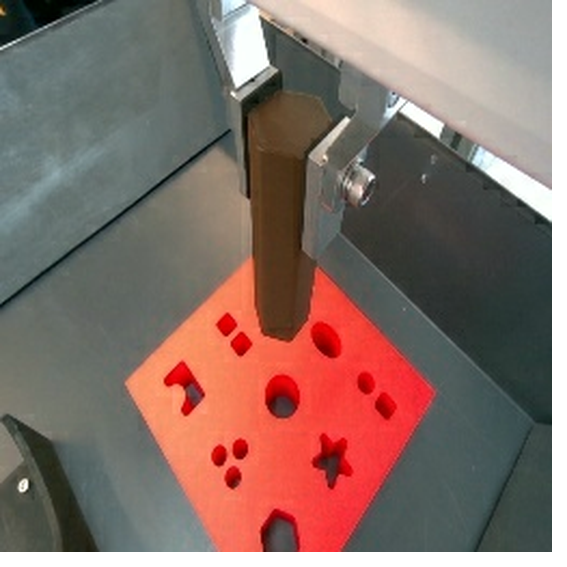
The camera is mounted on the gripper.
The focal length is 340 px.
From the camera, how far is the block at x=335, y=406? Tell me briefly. It's about 335 millimeters away.
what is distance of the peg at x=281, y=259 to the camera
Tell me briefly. Approximately 151 millimeters.
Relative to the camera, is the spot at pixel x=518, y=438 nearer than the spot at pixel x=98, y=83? yep
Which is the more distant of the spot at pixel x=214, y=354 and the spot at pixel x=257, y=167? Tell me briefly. The more distant is the spot at pixel x=214, y=354.
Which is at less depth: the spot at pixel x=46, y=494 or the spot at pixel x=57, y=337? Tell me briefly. Pretty sure it's the spot at pixel x=46, y=494.
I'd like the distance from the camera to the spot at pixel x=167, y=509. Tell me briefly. It's about 340 millimeters away.
